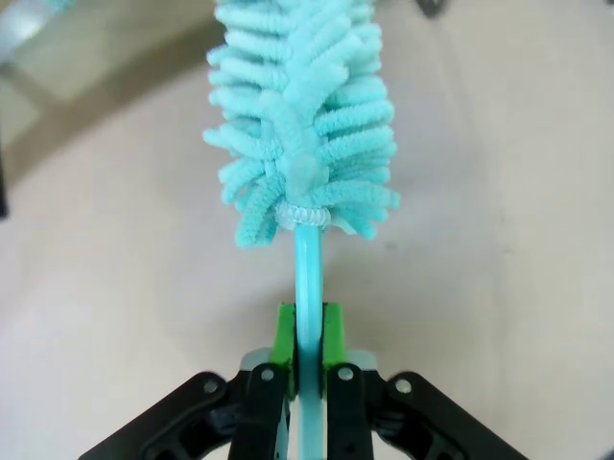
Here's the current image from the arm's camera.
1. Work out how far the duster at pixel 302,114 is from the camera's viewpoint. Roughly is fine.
It's roughly 4 inches from the lens.
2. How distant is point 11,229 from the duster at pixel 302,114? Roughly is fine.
12 inches
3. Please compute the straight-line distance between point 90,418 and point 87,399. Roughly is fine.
I'd say 1 inch.
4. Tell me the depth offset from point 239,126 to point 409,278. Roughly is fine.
About 4 inches.
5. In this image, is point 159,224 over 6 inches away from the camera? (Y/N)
Y.
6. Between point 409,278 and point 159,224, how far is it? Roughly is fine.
Around 7 inches, point to point.
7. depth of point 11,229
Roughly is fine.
Roughly 9 inches.
